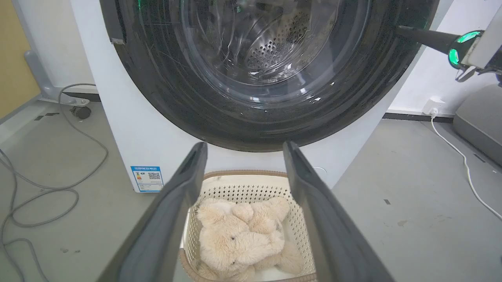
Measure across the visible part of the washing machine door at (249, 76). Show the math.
True size ≈ 47.8 cm
Edge pixels: (129, 76), (401, 76)
Apparent size = 401 - 129 = 272 px
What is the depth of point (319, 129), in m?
0.421
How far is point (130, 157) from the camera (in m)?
0.453
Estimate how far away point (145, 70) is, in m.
0.300
